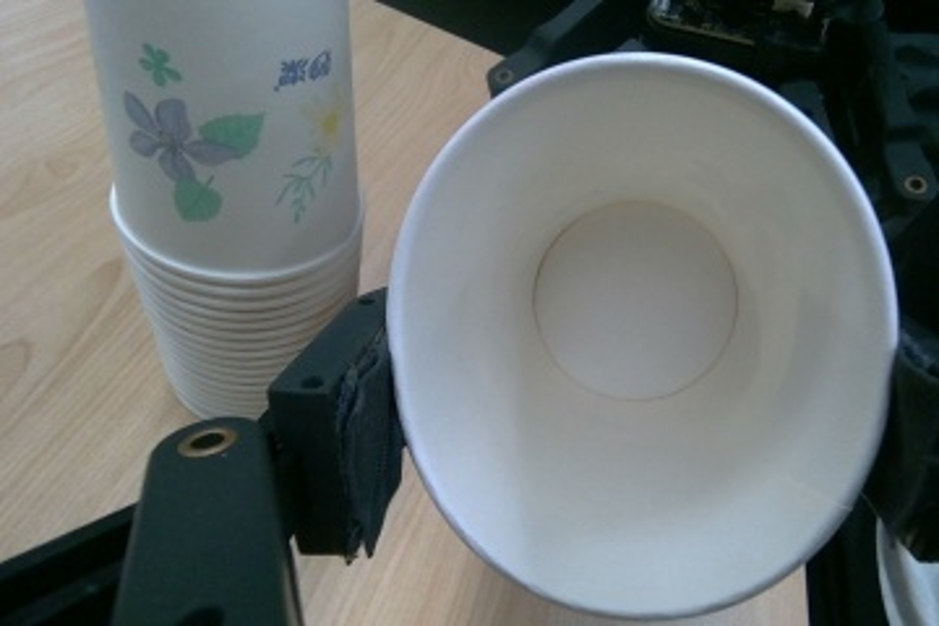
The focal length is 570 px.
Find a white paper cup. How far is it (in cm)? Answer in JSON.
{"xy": [642, 332], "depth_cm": 13.1}
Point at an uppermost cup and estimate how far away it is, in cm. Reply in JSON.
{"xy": [225, 71], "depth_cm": 12.3}
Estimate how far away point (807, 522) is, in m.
0.080
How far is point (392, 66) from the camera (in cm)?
42.4
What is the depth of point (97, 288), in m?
0.245
